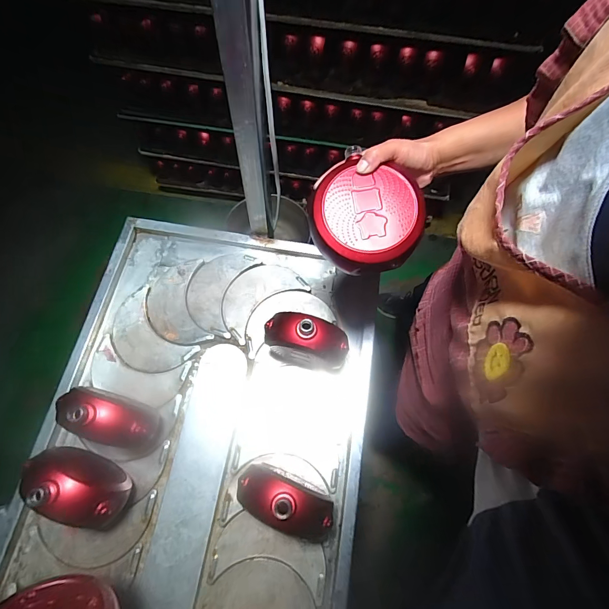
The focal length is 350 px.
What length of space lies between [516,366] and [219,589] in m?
0.562

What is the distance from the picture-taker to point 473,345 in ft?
0.981

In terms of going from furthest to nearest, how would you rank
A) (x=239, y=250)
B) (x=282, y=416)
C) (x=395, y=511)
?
(x=395, y=511) → (x=239, y=250) → (x=282, y=416)

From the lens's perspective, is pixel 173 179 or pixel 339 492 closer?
pixel 339 492

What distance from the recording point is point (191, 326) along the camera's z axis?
0.663m

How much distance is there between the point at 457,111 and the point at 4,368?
169.8cm

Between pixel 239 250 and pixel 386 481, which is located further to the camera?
pixel 386 481

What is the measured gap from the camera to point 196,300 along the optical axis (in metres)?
0.689

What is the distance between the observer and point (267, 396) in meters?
0.649

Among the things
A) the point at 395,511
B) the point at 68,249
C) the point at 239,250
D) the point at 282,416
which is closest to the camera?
the point at 282,416

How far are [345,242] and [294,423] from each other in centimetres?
37.8

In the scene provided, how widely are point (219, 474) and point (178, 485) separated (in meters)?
0.068

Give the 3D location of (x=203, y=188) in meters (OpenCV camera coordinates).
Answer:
(-0.440, -0.506, 1.507)

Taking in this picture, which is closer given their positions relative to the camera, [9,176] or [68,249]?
[9,176]

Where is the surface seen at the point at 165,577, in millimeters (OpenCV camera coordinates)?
(-210, 412, 523)

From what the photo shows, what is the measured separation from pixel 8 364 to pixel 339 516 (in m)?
1.288

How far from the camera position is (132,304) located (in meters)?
0.678

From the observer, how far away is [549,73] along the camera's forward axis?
280 millimetres

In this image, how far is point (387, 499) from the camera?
122.4cm

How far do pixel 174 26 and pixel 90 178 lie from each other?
2.562ft

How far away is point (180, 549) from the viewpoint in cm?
53.4

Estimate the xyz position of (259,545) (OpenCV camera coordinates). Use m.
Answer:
(-0.072, 0.383, 0.551)

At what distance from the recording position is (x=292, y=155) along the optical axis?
4.143 feet
